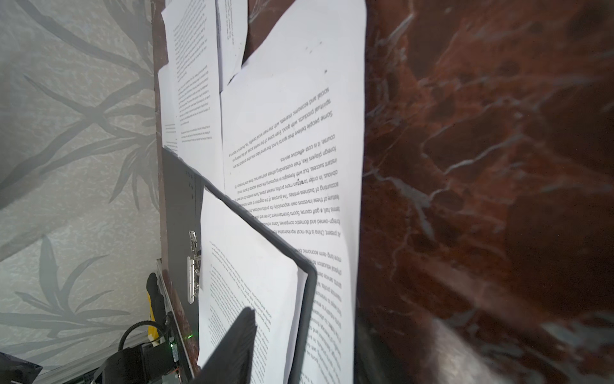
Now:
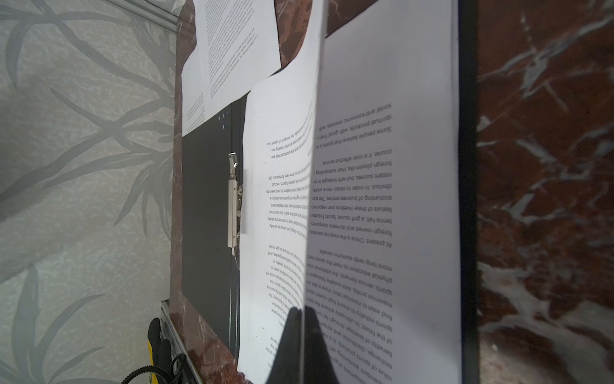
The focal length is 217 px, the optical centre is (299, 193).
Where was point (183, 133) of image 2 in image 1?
[163, 143]
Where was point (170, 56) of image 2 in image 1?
[147, 27]
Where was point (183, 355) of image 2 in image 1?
[171, 314]
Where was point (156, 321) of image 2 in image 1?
[153, 275]
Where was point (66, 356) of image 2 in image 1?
[85, 296]
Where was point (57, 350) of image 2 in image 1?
[77, 292]
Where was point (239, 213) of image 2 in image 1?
[197, 275]
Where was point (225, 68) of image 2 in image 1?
[190, 129]
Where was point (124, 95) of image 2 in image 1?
[102, 78]
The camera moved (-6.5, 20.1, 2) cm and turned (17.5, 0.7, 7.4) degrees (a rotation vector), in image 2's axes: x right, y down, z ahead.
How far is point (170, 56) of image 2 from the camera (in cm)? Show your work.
Same point in image 1: (147, 27)
Lens distortion: small, but non-square pixels can throw off triangulation
Estimated depth ~ 60.4 cm
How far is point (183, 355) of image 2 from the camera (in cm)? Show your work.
Same point in image 1: (171, 314)
Lens distortion: small, but non-square pixels can throw off triangulation
Estimated depth ~ 42.5 cm
